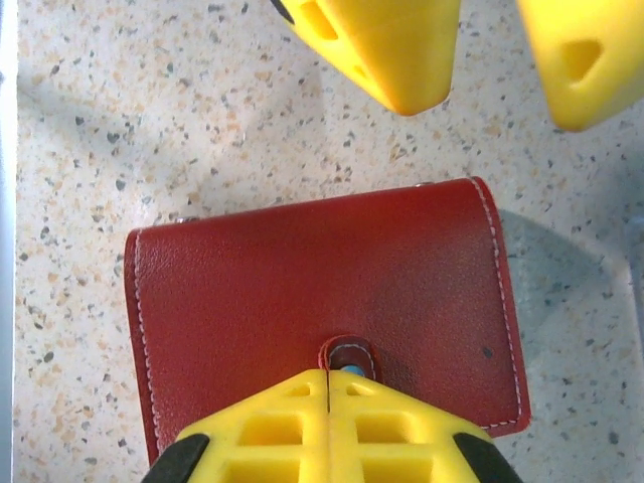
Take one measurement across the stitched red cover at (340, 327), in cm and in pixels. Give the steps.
Physical size ≈ 9.8 cm
Edge pixels: (135, 358), (512, 302)
Size in pixels = √((512 - 135)² + (358 - 302)²) = 381 px
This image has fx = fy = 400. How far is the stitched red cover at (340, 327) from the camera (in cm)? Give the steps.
Depth = focal length × physical size / size in pixels = 400 × 9.8 / 381 = 10.3 cm
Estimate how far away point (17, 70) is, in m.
0.133
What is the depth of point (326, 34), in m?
0.086
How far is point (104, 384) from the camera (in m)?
0.121
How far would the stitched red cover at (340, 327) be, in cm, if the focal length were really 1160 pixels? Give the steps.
Depth = focal length × physical size / size in pixels = 1160 × 9.8 / 381 = 29.8 cm
